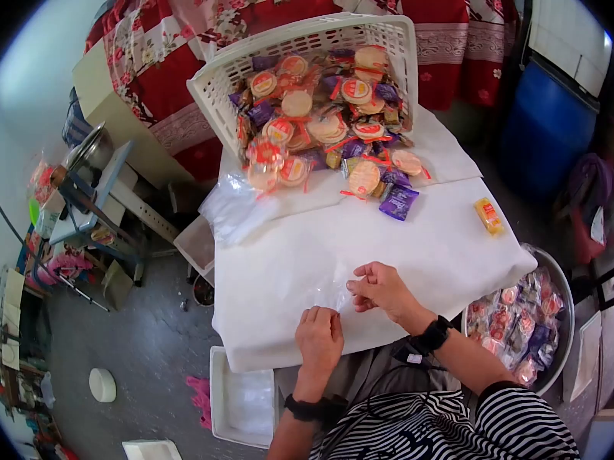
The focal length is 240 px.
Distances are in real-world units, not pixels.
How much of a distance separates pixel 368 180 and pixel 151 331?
1.196 meters

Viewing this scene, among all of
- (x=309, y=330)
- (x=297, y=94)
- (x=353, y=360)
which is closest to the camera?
(x=309, y=330)

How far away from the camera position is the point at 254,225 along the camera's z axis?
536 mm

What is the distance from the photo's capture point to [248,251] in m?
0.512

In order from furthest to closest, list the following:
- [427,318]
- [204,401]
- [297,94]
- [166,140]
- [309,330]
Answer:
[166,140] → [204,401] → [297,94] → [309,330] → [427,318]

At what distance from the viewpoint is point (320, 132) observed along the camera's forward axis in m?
0.533

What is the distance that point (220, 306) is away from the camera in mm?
480

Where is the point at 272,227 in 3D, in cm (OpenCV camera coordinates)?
(-7.6, -0.5, 52.8)

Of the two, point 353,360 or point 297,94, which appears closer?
point 353,360

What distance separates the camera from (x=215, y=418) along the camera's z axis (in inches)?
21.10

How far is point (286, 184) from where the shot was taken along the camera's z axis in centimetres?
56.7

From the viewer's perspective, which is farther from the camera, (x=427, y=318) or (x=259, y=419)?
(x=259, y=419)

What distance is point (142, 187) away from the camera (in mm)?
788

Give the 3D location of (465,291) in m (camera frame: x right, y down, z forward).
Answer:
(0.332, 0.125, 0.402)

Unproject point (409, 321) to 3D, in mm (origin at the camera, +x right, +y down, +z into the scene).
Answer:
(151, 133, 305)

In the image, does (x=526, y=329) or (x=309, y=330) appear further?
(x=526, y=329)

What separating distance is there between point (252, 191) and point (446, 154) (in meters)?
0.514

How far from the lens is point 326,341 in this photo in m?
0.328

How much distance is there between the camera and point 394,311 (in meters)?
0.318

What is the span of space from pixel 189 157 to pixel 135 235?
0.744 m

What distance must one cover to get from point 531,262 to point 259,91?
0.806 metres

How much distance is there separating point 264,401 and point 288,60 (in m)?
1.010

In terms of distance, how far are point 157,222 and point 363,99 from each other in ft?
2.868
